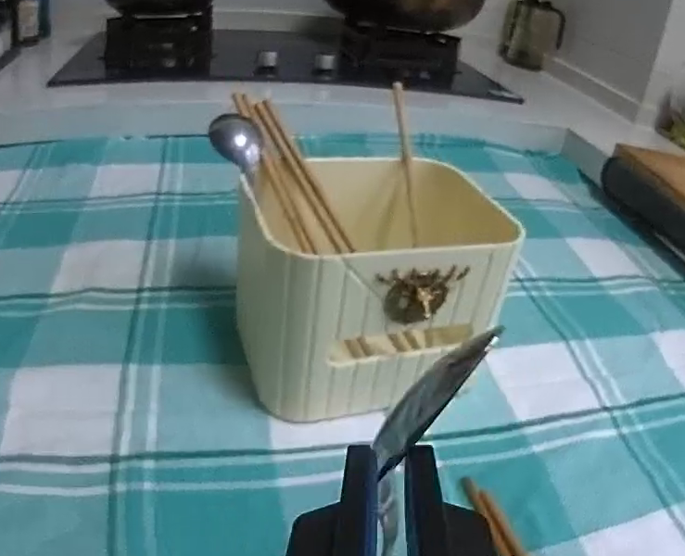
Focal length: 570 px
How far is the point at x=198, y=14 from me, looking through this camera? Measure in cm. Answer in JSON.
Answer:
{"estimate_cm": 88.6}
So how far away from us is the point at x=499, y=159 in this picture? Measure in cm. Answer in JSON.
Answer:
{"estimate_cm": 78.2}
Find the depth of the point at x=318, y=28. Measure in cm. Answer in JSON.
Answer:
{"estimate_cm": 118.0}
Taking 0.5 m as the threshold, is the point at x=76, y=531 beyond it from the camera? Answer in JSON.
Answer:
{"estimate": false}
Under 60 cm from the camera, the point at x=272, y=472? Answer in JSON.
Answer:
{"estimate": true}
